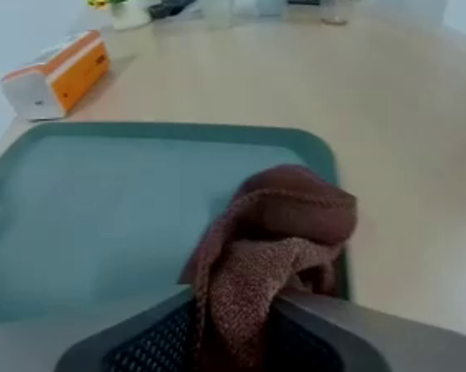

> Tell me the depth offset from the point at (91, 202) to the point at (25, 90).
2.5 inches
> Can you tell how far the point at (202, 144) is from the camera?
8.6 inches
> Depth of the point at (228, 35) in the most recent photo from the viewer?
17.0 inches
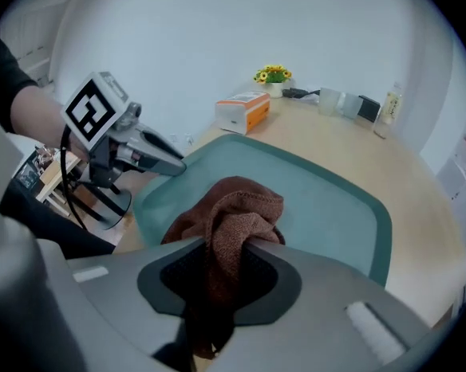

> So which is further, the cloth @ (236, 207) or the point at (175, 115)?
The point at (175, 115)
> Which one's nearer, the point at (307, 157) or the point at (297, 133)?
The point at (307, 157)
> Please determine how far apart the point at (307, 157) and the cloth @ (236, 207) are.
7.6 inches
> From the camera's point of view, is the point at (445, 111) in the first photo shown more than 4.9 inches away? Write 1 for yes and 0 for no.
1
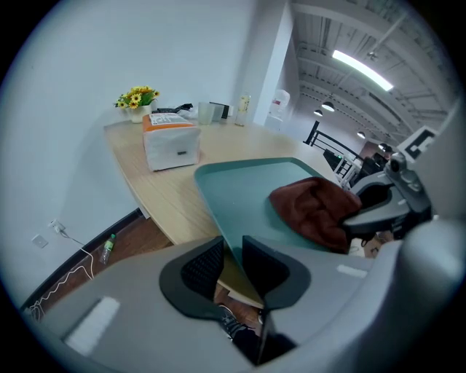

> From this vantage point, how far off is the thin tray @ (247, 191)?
7.2 inches
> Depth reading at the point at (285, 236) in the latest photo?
5.0 inches
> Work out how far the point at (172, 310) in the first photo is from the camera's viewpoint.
3.2 inches
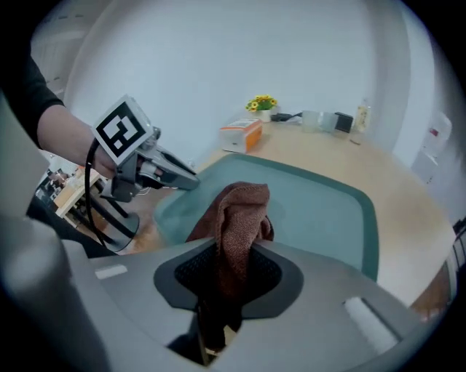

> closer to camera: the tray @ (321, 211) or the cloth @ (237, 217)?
The cloth
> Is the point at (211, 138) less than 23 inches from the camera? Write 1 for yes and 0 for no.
0
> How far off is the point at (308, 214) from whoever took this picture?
5.7 inches
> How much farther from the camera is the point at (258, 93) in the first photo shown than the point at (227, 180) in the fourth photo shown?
1.7 inches
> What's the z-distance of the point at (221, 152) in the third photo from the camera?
10.9 inches
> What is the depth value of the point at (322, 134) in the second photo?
10.5 inches
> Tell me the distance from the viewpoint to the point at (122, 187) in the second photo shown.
50.3 inches
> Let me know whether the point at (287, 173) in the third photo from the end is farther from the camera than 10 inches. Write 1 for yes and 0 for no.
0
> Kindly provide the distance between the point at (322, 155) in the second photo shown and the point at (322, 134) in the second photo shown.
4.1 inches
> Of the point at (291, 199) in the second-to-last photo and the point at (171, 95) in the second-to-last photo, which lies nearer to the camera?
The point at (291, 199) in the second-to-last photo
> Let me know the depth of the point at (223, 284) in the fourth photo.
3.2 inches
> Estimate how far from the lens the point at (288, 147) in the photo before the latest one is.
19.6 inches
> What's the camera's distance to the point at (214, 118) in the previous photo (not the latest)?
22.6 inches
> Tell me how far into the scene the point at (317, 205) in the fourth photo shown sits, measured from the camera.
6.0 inches
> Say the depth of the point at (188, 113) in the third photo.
20.8 inches
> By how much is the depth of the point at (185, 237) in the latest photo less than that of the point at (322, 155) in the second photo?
2.8 inches
